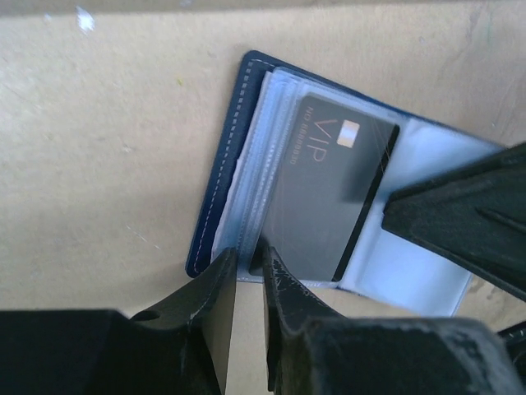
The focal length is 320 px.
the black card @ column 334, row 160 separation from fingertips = 0.059 m
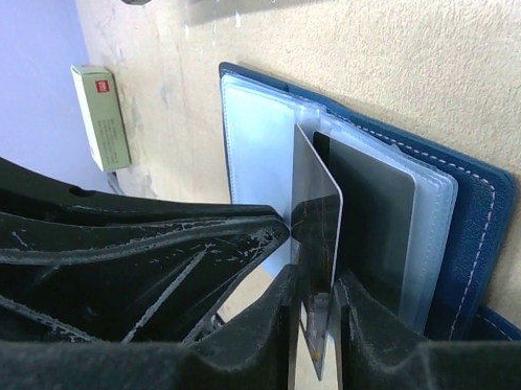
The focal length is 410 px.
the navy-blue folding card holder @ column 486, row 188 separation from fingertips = 0.069 m
